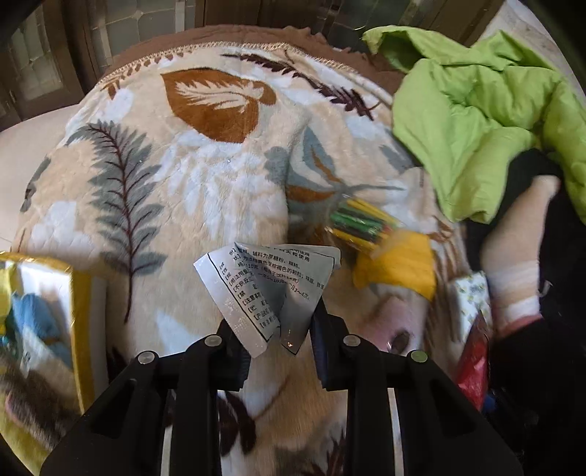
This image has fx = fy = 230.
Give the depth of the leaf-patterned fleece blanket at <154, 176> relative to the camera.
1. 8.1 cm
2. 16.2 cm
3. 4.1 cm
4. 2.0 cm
2. 16.2 cm
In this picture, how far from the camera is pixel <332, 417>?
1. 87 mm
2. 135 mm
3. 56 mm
2. 135 mm
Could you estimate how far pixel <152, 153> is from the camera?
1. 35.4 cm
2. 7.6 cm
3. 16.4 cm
3. 16.4 cm
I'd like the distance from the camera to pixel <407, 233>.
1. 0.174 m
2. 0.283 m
1. 0.174 m
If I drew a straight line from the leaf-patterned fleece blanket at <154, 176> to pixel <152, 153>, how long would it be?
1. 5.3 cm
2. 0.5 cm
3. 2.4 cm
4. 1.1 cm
3. 2.4 cm
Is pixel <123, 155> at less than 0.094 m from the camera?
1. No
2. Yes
1. No
